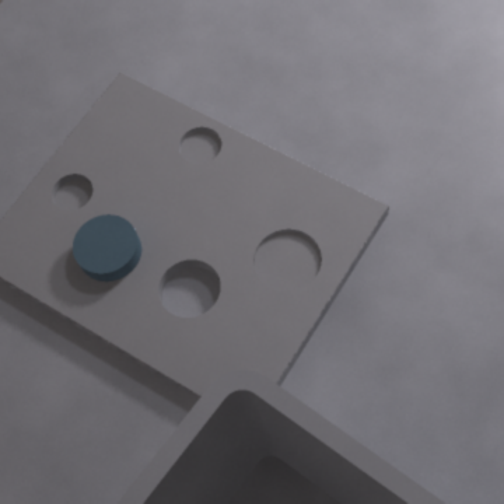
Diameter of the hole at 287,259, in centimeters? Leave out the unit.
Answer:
3.6
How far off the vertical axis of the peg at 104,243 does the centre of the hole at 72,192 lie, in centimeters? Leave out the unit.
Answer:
4.5
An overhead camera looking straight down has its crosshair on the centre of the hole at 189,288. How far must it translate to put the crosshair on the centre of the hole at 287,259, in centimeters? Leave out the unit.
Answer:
5.4
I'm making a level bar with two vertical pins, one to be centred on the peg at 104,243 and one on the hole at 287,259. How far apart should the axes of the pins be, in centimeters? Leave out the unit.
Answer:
9.6
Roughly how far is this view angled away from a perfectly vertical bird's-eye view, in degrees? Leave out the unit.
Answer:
26
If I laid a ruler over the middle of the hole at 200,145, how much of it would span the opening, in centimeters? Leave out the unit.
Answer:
2.5
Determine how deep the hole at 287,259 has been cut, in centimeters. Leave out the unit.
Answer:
0.3
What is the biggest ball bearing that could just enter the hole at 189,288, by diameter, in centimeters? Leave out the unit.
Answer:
3.3
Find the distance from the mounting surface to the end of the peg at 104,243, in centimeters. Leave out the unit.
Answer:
1.1
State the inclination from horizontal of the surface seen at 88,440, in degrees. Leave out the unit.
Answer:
0
